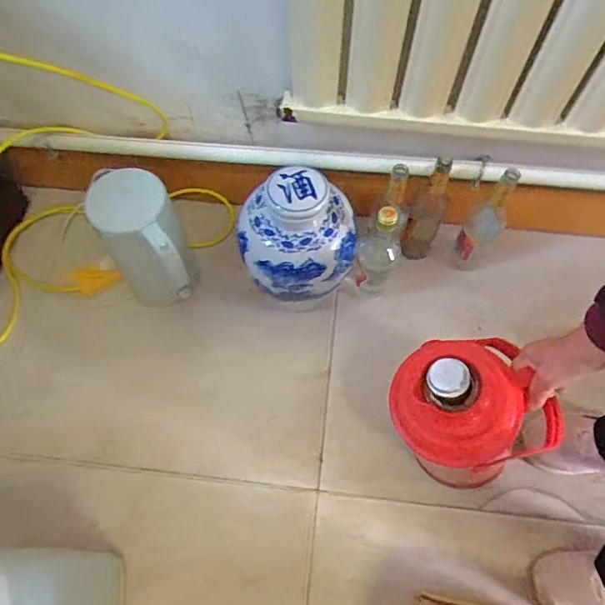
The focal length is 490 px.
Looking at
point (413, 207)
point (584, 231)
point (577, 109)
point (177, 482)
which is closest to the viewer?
point (577, 109)

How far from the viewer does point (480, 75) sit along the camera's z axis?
2.293 ft

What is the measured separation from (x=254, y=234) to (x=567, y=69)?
20.06 inches

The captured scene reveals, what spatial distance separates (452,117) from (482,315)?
1.285 feet

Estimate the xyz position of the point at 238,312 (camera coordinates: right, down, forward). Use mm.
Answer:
(-123, 19, 944)

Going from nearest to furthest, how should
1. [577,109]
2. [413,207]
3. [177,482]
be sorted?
[577,109]
[177,482]
[413,207]

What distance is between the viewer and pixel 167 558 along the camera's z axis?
0.779m

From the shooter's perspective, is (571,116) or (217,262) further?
(217,262)

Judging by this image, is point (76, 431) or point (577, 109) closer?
point (577, 109)

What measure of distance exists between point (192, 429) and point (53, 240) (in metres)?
0.572

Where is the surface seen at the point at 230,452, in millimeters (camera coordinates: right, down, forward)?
(-125, 260, 846)

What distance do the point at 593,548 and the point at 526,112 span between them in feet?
2.243

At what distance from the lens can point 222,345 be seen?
3.007 feet

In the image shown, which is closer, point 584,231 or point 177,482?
point 177,482

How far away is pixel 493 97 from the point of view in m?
0.728

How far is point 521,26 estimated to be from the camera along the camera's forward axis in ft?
2.070

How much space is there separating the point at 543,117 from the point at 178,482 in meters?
0.832

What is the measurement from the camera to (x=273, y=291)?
85.5 centimetres

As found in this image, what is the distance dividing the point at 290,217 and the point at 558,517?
2.148 feet

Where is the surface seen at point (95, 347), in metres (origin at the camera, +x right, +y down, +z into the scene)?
(-0.415, 0.089, 0.976)

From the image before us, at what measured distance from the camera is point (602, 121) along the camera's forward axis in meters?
0.734

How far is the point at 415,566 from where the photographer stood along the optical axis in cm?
77.5

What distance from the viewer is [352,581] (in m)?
0.766
